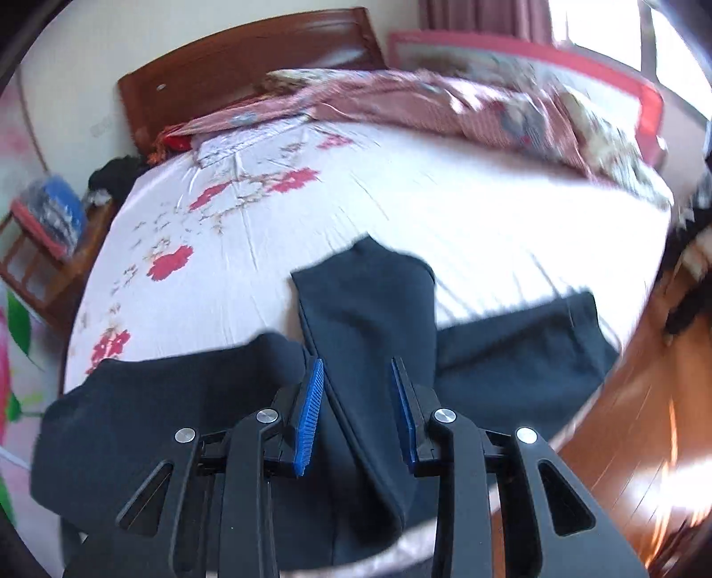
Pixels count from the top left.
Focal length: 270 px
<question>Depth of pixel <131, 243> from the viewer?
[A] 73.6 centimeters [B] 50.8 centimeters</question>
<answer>[B]</answer>
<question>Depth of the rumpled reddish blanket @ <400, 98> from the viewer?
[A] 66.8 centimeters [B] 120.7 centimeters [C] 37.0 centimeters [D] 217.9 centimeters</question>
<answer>[A]</answer>
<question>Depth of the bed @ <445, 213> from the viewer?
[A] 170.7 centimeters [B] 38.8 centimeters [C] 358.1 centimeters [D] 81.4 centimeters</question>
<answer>[B]</answer>
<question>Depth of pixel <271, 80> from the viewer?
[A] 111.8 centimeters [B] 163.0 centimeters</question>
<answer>[A]</answer>
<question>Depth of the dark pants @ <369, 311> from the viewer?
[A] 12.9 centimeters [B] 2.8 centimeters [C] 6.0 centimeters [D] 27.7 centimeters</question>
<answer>[D]</answer>
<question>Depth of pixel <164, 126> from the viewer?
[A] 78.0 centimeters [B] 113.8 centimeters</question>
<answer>[B]</answer>
